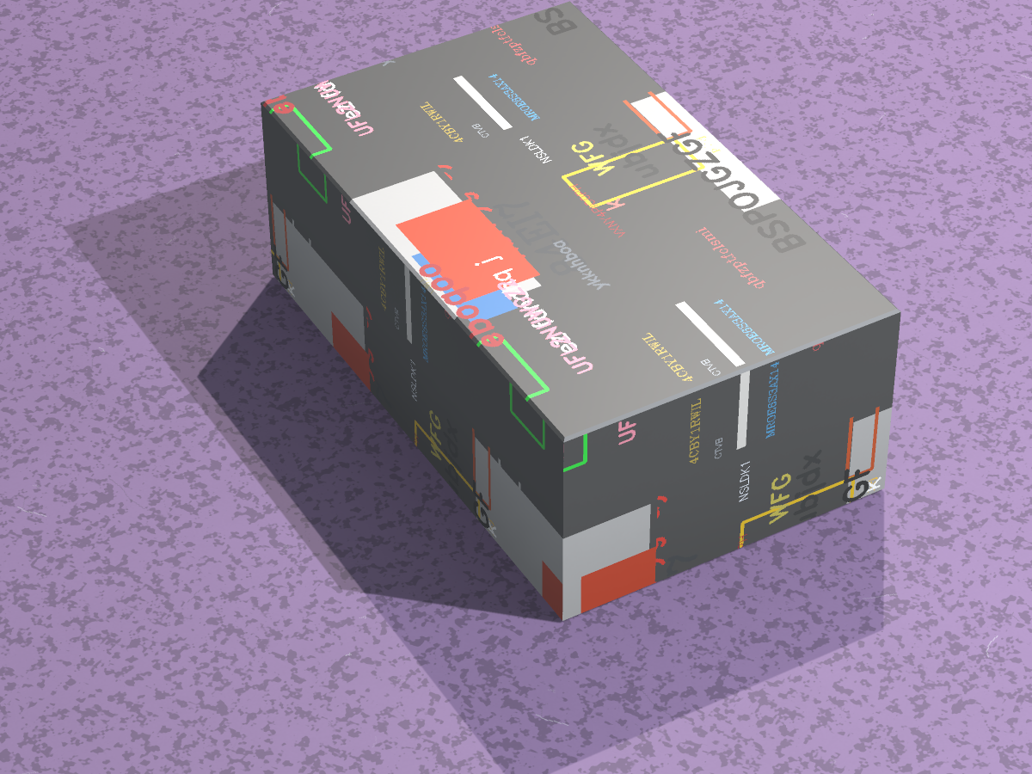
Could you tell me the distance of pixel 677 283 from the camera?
2.693ft

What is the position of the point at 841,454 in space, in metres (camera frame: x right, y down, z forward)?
(0.086, 0.018, 0.834)

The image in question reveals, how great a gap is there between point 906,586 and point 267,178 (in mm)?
219

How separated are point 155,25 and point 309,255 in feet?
0.547

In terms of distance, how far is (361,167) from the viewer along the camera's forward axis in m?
0.860

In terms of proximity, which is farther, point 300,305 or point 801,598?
point 300,305

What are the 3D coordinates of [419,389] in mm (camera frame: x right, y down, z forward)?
(-26, 1, 850)

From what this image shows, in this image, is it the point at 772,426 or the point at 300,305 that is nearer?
the point at 772,426

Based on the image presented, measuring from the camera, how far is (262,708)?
793mm

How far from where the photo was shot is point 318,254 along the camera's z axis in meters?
0.884

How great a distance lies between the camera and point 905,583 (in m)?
0.826

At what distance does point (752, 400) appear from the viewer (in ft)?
2.633

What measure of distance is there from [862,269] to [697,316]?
129 millimetres

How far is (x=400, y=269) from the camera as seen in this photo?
2.733 feet

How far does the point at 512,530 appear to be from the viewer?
2.705 feet

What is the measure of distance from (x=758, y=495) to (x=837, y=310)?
0.054m

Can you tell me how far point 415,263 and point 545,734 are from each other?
130mm

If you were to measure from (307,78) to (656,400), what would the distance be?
26.0 cm

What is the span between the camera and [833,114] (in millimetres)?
986

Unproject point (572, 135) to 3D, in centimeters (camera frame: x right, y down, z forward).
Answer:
(1.6, -6.9, 87.1)
